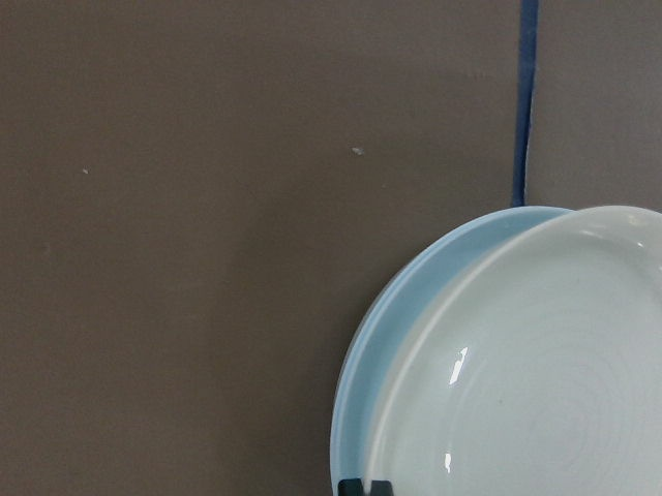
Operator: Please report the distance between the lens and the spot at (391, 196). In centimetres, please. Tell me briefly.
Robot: Roughly 20.5cm from the viewpoint.
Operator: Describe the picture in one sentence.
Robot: A whitish dish sits on top of a light blue one at the lower right of a brown surface, with a dark blue strip running down from the top edge.
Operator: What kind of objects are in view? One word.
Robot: Dishes
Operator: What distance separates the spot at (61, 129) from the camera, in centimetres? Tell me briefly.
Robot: Roughly 16.2cm from the viewpoint.
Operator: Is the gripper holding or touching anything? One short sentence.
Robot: I can't tell, since only the dark tips at the bottom edge are visible, right by the rims of the dishes.
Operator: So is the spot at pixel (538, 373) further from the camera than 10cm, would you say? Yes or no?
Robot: Yes.
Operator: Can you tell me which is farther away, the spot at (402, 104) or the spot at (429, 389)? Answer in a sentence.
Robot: I'd go with the spot at (402, 104).
